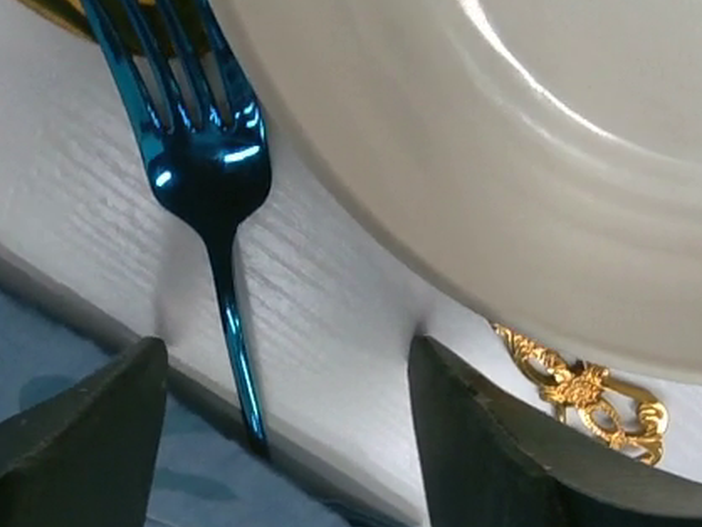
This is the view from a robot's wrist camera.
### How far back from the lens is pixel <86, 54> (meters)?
Roughly 0.11 metres.

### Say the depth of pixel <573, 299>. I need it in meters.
Roughly 0.11 metres.

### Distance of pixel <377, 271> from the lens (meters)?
Roughly 0.14 metres.

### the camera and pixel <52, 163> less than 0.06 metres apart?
Nope.

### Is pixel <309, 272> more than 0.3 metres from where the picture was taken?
Nope.

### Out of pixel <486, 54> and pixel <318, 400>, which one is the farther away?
Pixel <318, 400>.

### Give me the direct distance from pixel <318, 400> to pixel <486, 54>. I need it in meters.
Roughly 0.09 metres.

